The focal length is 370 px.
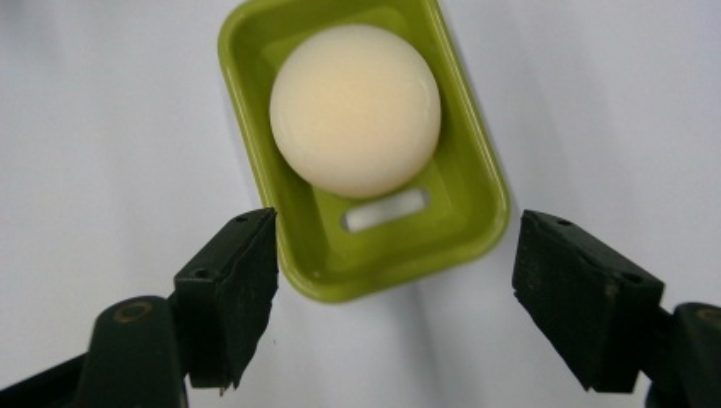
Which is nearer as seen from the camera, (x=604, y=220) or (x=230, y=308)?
(x=230, y=308)

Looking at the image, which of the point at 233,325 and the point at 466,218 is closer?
the point at 233,325

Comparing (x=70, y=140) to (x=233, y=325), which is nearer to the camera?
(x=233, y=325)

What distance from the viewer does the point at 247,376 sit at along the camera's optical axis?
175 millimetres

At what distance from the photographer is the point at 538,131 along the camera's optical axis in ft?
0.586

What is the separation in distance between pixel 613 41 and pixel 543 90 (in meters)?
0.043

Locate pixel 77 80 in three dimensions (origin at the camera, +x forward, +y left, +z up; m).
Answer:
(0.193, 0.148, 0.065)

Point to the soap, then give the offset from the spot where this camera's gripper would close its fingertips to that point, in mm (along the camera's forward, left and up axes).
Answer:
[356, 107], offset (22, 10, 41)

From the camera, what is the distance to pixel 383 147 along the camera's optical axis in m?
0.134

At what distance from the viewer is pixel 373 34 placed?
0.454ft

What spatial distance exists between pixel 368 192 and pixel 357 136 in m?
0.022

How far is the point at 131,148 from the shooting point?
188 mm

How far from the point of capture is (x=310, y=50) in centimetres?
13.9

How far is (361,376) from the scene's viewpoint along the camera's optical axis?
17.2cm

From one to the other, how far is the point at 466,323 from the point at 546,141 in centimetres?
9.5

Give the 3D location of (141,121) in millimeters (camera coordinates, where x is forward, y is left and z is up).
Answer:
(189, 112, 42)

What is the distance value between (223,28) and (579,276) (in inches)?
6.05

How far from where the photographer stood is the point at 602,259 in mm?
71
